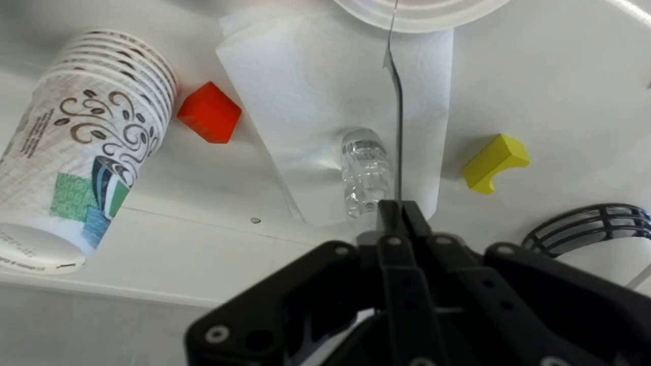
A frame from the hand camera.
Planning a pinch grasp on the red block at (209, 112): how wide is it?
A: 0.5 in
B: 1.9 in
C: 0.9 in

B

